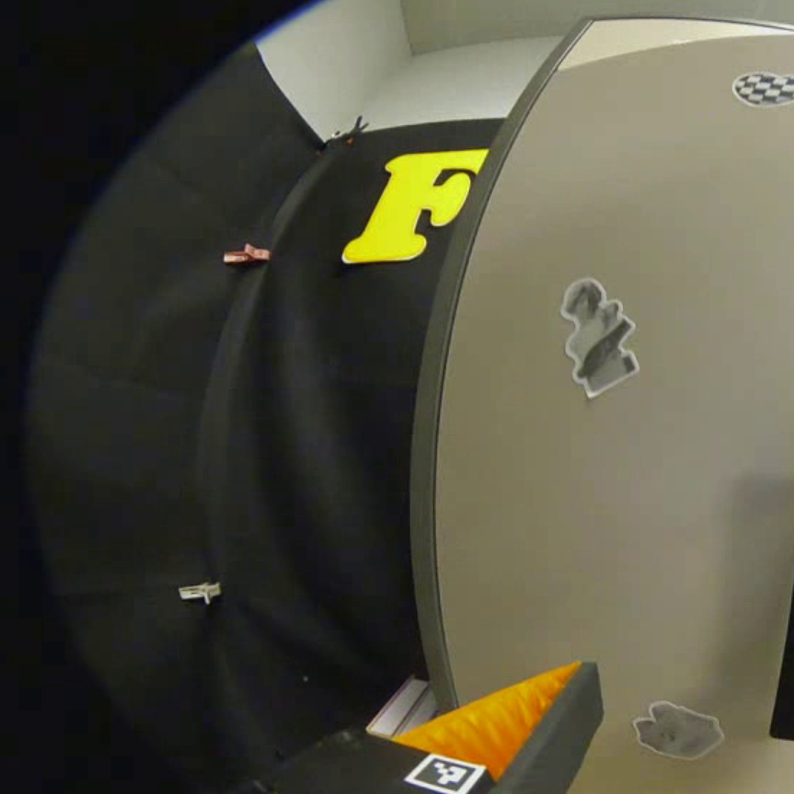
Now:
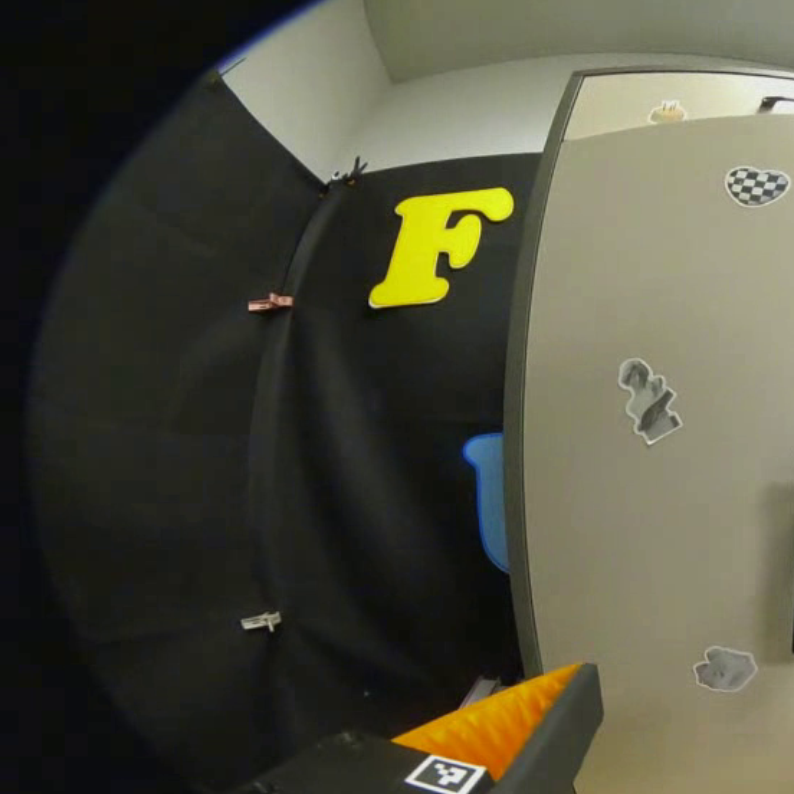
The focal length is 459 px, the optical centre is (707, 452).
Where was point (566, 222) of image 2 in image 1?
[538, 138]
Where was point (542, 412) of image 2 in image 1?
[467, 352]
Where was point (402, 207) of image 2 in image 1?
[392, 164]
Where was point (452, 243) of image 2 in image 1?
[437, 201]
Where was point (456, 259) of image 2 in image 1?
[438, 217]
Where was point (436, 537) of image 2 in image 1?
[382, 516]
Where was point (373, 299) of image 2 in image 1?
[347, 255]
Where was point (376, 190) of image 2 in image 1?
[371, 148]
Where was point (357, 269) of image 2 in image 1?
[337, 224]
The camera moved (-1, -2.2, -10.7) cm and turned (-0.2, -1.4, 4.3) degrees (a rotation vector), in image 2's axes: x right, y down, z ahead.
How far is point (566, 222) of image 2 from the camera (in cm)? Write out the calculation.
Same point in image 1: (538, 138)
Lens distortion: too large to triangulate
Depth: about 36.1 cm
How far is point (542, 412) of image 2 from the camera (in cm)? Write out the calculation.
Same point in image 1: (467, 352)
Lens distortion: too large to triangulate
Depth: about 35.6 cm
